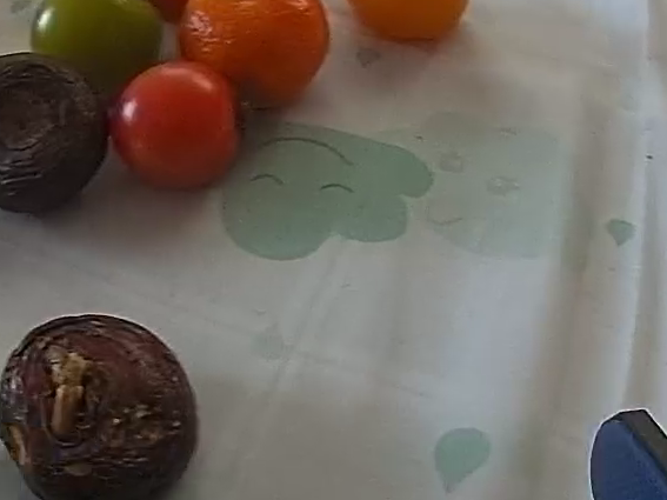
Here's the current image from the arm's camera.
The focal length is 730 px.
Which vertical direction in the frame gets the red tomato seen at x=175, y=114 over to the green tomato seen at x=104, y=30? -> up
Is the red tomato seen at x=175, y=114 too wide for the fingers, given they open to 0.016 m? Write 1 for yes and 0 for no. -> 1
